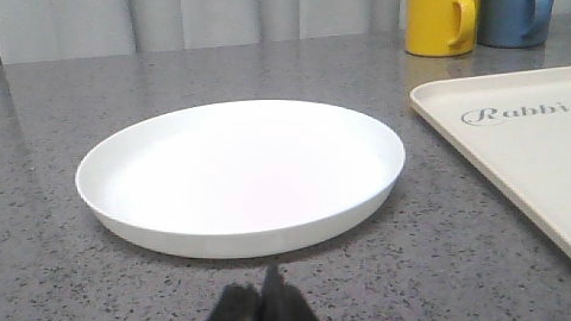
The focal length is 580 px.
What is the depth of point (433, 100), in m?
0.448
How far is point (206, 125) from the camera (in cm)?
41.6
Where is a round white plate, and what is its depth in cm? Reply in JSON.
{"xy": [238, 174], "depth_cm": 35.9}
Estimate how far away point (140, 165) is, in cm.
37.5
